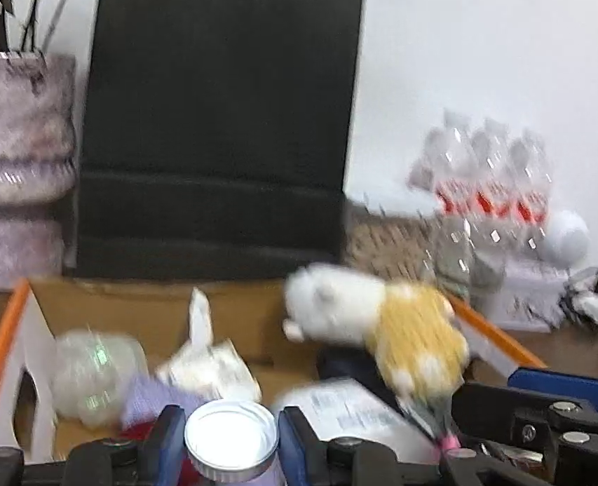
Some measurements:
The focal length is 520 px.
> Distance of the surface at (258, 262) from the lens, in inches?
Approximately 20.4 inches.
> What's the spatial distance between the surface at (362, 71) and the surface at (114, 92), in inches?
Approximately 11.6 inches.
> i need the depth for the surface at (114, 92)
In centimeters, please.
Approximately 45.3 centimeters.
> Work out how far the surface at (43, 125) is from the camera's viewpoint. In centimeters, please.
Approximately 44.8 centimeters.
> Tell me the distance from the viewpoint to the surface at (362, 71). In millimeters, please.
Approximately 602 millimeters.
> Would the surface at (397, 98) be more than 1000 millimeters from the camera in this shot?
No.
